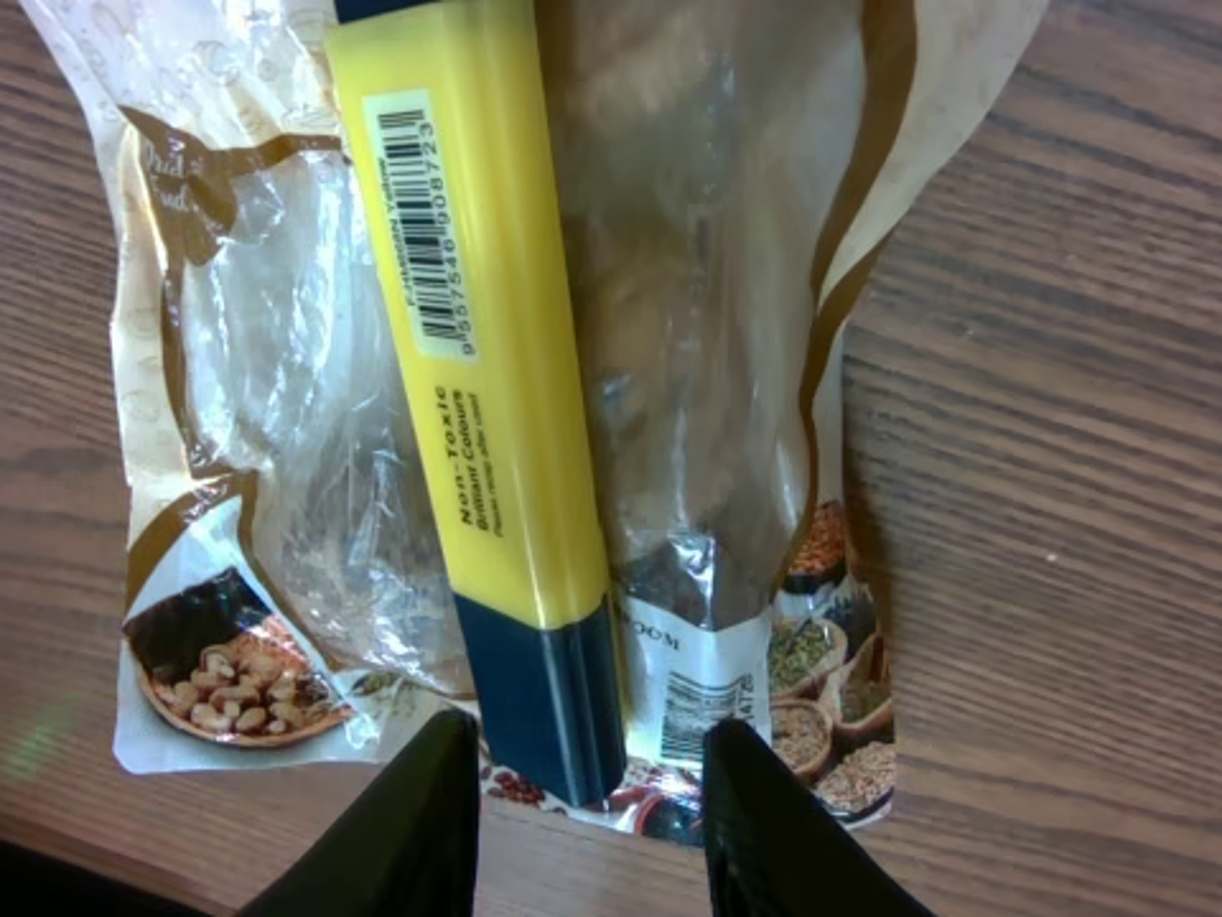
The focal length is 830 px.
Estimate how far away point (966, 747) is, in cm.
16.7
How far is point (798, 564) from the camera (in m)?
0.115
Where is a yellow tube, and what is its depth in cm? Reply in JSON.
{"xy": [434, 62], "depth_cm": 8.3}
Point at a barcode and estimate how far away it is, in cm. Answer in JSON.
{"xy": [406, 136], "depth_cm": 8.9}
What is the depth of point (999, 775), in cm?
16.9
